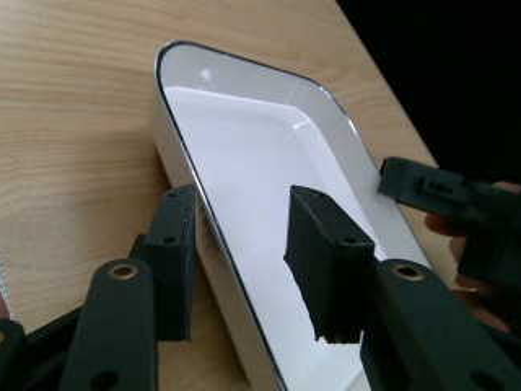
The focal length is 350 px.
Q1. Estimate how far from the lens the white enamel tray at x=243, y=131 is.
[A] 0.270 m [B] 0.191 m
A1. B

